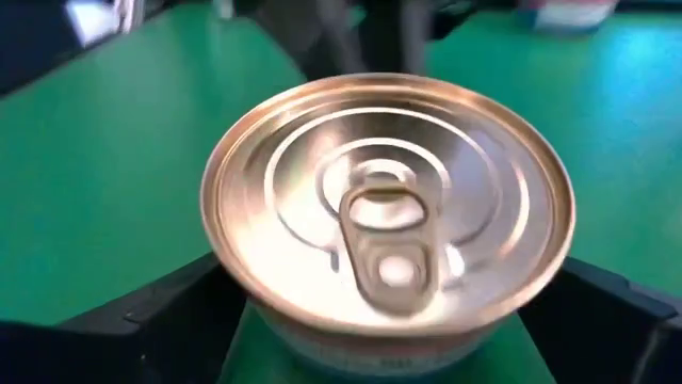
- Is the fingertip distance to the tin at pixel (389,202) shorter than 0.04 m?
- yep
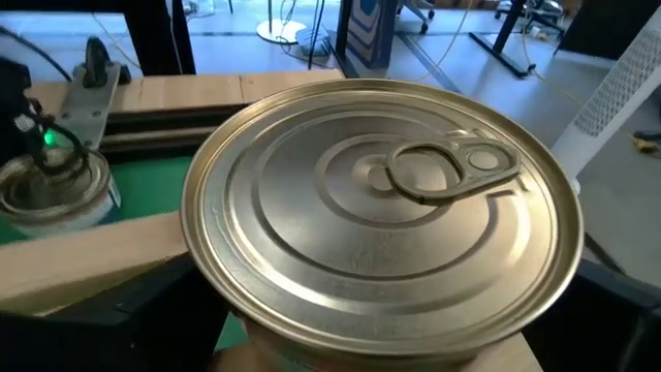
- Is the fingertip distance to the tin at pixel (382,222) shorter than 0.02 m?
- nope
